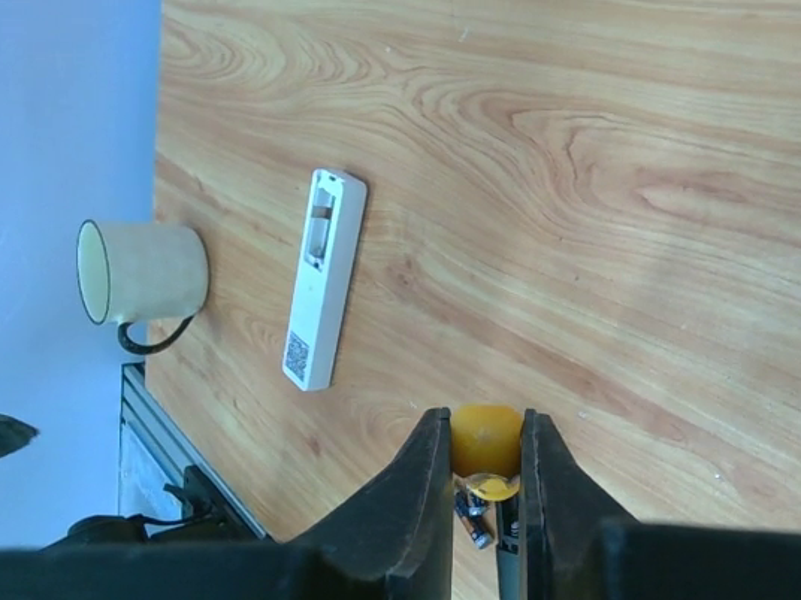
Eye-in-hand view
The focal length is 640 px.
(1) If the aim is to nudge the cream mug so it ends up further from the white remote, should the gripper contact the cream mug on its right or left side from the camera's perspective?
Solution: right
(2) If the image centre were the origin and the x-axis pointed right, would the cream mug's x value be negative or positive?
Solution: negative
